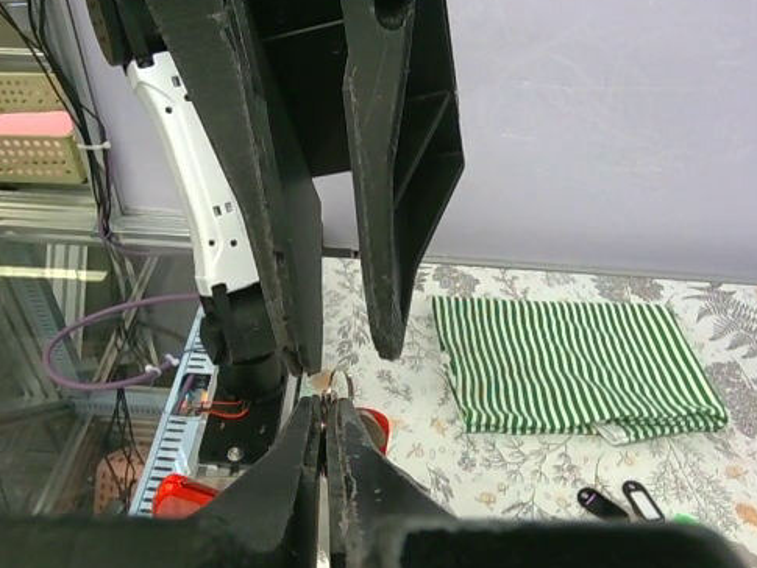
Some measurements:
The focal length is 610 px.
I'd like the real length of the green-and-white striped cloth near column 611, row 369, please. Measure in cm. Just the number. 26.9
Looking at this photo, what's the depth of the green-and-white striped cloth near column 611, row 369 in cm? Just the number. 65.3
